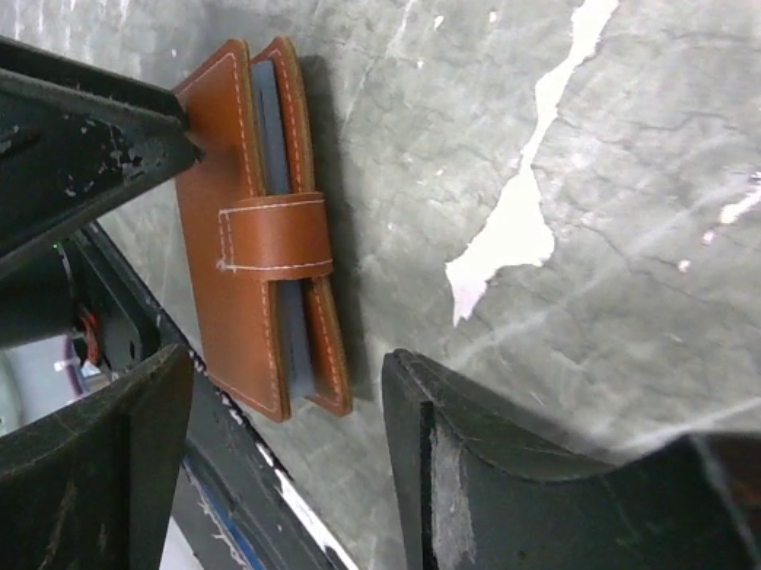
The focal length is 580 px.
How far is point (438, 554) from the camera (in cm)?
9.2
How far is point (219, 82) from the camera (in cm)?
15.4
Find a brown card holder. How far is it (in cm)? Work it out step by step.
Location: (250, 239)
Opposite edges: (224, 44), (287, 418)
Size in the image = √((287 - 224)² + (418 - 44)²) = 379 px
Real size ≈ 10.3 cm
Depth = focal length · real size / size in the image = 580 · 10.3 / 379 = 15.8 cm
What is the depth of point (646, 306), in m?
0.10
